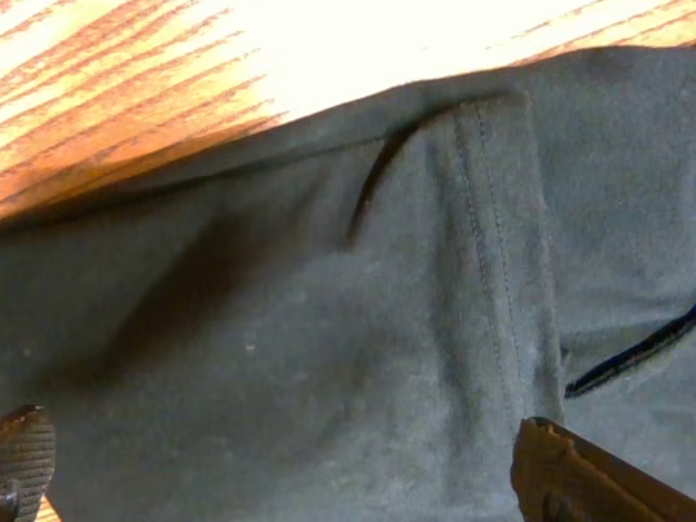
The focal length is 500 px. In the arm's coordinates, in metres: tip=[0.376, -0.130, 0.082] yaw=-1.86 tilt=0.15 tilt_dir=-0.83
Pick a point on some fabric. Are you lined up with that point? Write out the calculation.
Fabric: at (287, 323)
Spot straight below the gripper: (267, 293)
Offset right in the image ≈ 0.007 m
Offset up in the image ≈ -0.012 m
Image right, in the arm's axes = (cos(yaw), sin(yaw)) = (cos(-1.86), sin(-1.86)) = (-0.285, -0.958)
Image up, in the arm's axes = (-sin(yaw), cos(yaw)) = (0.958, -0.285)
Move = offset right × image right + offset up × image up = 0.007 × (-0.285, -0.958) + (-0.012) × (0.958, -0.285) = (-0.013, -0.003) m
New position = tip + move = (0.376, -0.130) + (-0.013, -0.003) = (0.363, -0.133) m
Distance to move = √((-0.013)² + (-0.003)²) = 0.013 m
Lined up (within 0.02 m)? 0.013 < 0.02, so yes
